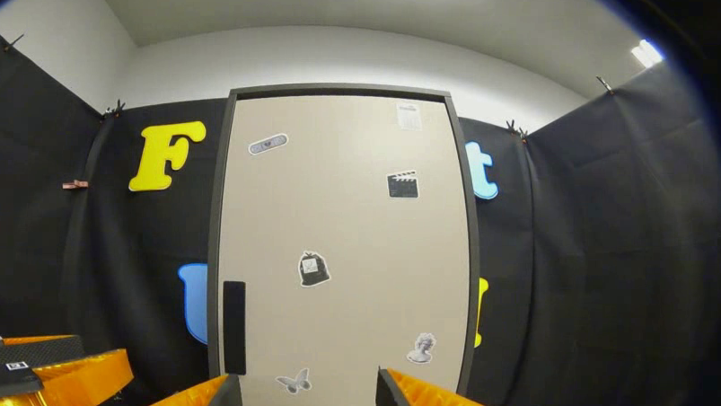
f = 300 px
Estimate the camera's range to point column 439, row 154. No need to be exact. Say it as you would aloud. forty-three centimetres
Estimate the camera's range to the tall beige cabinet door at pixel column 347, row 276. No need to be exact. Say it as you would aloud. thirty-six centimetres
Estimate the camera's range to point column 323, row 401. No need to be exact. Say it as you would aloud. thirty-one centimetres
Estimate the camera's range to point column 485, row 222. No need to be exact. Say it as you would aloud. one hundred three centimetres
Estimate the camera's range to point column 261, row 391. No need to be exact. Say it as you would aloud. thirty centimetres
